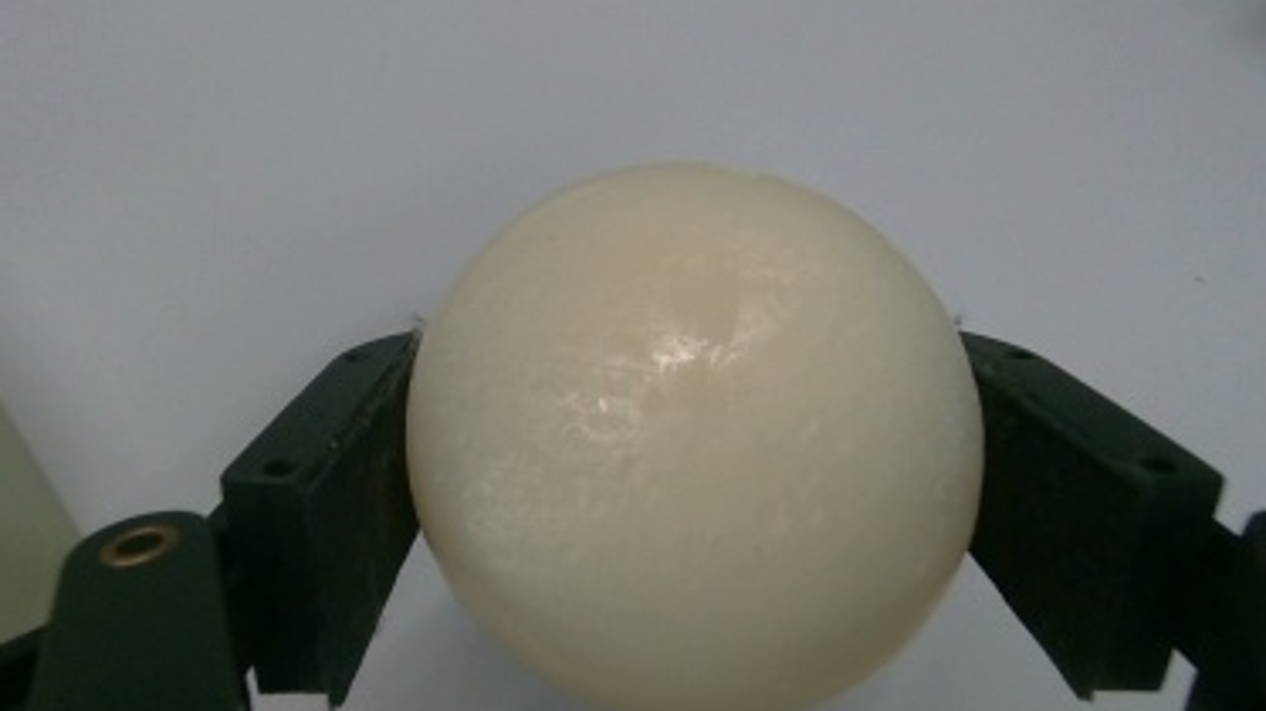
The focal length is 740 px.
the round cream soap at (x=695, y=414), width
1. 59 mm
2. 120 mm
1
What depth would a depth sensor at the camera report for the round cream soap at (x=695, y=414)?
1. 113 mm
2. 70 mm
2
